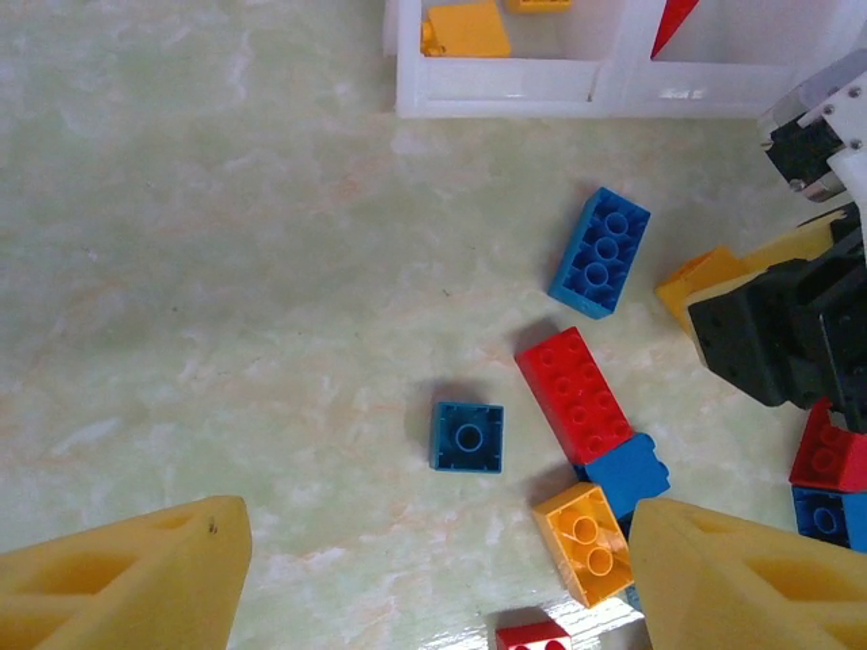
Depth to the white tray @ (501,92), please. 27.4 cm or so.
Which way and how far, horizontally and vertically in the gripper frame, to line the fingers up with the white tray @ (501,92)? The in-plane displacement from the gripper axis to the white tray @ (501,92) amounts to 3.0 cm to the right and 4.3 cm up.
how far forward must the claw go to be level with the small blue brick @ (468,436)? I'd say 13.2 cm.
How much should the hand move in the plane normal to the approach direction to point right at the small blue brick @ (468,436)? You'd move 1.3 cm to the right and 10.2 cm down.
